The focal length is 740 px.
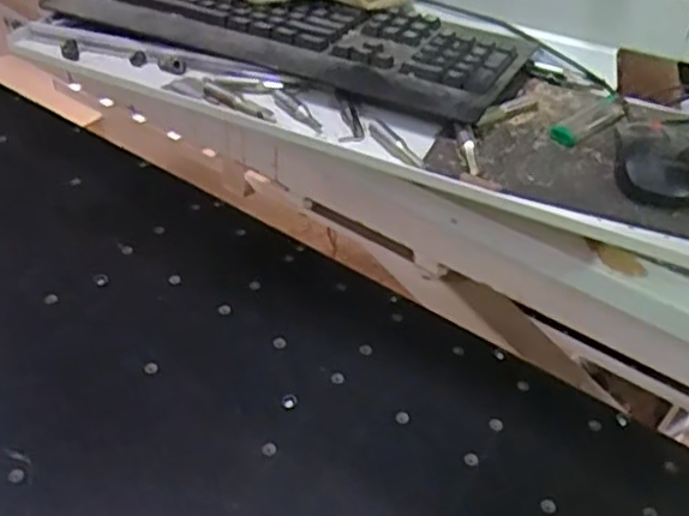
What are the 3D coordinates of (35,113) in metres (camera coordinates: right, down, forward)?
(-0.457, -0.214, 1.107)

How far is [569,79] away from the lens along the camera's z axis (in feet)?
2.120

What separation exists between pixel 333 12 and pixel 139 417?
1.331 feet

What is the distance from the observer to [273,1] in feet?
2.273

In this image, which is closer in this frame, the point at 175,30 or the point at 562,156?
the point at 562,156

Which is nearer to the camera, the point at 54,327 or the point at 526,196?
the point at 526,196

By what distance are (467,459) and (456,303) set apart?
2.020 ft

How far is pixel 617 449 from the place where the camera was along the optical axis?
0.641m

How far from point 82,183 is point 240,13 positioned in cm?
37.2

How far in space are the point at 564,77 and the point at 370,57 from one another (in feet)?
0.575

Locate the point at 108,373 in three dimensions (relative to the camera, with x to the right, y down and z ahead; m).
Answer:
(-0.220, 0.108, 0.694)

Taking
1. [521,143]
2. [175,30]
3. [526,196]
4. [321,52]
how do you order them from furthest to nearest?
1. [175,30]
2. [321,52]
3. [521,143]
4. [526,196]

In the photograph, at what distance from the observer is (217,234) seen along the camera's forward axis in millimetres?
837

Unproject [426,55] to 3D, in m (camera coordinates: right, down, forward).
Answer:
(0.070, -0.171, 0.625)

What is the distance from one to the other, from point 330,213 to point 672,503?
74.4 centimetres

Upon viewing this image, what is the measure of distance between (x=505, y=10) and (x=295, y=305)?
0.369 meters

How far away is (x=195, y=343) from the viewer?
2.369ft

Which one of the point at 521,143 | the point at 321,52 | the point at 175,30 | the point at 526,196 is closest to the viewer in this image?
the point at 526,196

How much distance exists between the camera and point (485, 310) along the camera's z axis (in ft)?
4.056

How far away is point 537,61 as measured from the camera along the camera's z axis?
65.3 centimetres

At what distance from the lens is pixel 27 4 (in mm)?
993

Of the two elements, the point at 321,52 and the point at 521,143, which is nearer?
the point at 521,143

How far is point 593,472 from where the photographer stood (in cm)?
61.8
